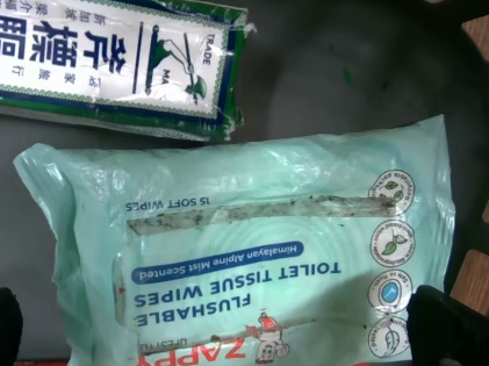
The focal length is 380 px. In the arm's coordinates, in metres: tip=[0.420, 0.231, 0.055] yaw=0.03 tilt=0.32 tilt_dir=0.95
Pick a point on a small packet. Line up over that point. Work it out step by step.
Small packet: at (250, 251)
Going straight down, the gripper lands at: (206, 290)
Offset right in the picture ≈ 0.011 m
Offset up in the picture ≈ 0.010 m
Picture right, in the arm's axes = (cos(yaw), sin(yaw)) = (cos(0.03), sin(0.03)) = (1.000, 0.030)
Picture up, in the arm's axes = (-sin(yaw), cos(yaw)) = (-0.030, 1.000)
Move = offset right × picture right + offset up × picture up = 0.011 × (1.000, 0.030) + 0.010 × (-0.030, 1.000) = (0.011, 0.010) m
Goal = tip + move = (0.420, 0.231) + (0.011, 0.010) = (0.431, 0.241) m
Distance to move = √(0.011² + 0.010²) = 0.015 m
Lined up already (within 0.02 m)? 0.015 < 0.02, so yes
